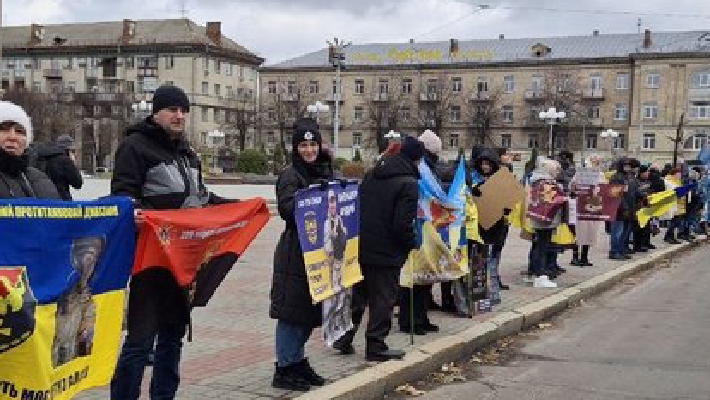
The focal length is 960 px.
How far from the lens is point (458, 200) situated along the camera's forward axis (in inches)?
411

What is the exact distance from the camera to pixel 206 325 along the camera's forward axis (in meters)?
9.82

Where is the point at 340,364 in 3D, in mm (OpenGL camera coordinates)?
(-127, -1413, -8159)

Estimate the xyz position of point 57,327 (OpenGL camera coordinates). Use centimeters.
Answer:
(-155, -66, -487)

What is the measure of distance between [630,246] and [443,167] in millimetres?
10425

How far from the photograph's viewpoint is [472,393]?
312 inches

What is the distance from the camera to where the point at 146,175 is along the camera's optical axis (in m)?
5.75

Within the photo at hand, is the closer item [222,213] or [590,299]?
[222,213]

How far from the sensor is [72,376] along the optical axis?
5013 millimetres

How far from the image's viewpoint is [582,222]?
1783 cm

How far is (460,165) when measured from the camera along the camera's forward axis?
10.8 meters

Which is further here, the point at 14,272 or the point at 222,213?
the point at 222,213

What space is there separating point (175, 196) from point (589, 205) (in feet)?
43.3

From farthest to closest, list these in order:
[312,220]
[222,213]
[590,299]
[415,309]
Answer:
[590,299] > [415,309] > [312,220] > [222,213]

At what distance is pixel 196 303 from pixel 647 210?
16.6m

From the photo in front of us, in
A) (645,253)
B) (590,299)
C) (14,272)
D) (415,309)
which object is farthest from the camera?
(645,253)

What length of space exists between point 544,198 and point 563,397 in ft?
22.5

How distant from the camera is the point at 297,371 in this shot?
23.9ft

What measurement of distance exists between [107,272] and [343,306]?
3228 millimetres

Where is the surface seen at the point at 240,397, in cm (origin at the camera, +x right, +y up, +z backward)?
(-83, -143, -687)

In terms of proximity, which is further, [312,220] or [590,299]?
[590,299]

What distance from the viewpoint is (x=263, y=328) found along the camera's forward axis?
9723 millimetres

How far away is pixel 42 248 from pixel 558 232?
11.4m
